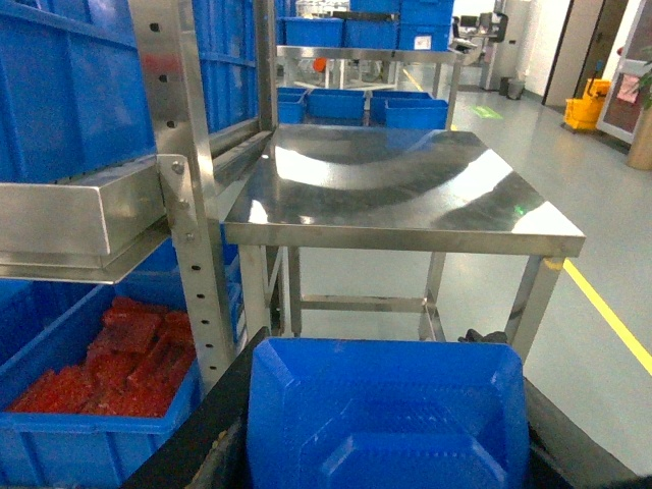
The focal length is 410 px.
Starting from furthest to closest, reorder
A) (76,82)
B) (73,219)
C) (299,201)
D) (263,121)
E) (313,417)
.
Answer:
(263,121) → (299,201) → (76,82) → (73,219) → (313,417)

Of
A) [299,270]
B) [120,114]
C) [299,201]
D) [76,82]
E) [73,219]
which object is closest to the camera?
[73,219]

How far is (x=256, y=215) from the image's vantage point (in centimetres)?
64.6

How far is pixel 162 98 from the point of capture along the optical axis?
0.455 m

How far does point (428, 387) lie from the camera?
0.212ft

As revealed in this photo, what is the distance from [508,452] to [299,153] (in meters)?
0.928

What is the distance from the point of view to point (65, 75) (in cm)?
45.7

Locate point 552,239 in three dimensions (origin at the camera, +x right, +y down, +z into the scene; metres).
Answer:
(0.335, -0.023, 0.629)

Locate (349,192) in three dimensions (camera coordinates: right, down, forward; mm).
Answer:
(30, -115, 756)

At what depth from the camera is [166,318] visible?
981 millimetres

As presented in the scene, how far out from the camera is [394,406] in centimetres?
6.4

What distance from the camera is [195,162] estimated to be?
0.495 m

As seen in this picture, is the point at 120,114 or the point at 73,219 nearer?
the point at 73,219

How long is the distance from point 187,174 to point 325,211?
242 millimetres

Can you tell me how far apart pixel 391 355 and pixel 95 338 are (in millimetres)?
1093

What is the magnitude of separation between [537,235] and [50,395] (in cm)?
87.3

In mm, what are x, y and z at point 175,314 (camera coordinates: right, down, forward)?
(-377, 142, 990)

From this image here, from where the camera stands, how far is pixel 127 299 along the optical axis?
40.80 inches

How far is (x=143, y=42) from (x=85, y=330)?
75.4cm

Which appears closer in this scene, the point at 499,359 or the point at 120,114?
the point at 499,359

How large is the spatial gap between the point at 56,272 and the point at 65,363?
58.0 cm

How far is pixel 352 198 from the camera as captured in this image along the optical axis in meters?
0.732
